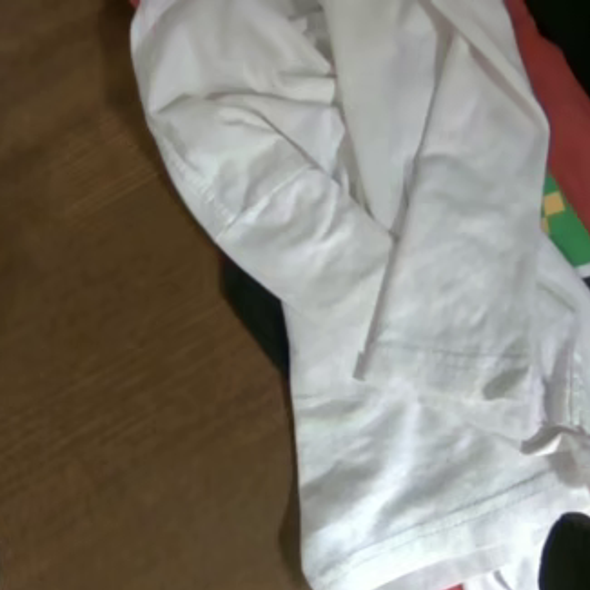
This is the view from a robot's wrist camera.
Which one, up or down in the camera frame, makes the tool point straight at the white garment near (347, 120)? Reply in plain English. Needs to go up.
Please estimate how far the white garment near (347, 120) lies ahead of the gripper tips along its pointing axis. Reply in plain English. The white garment near (347, 120) is 211 millimeters ahead.
How far do I need to slide sideways to line up with the white garment near (347, 120)? Reply in plain English. Best guess: 35 millimeters right.
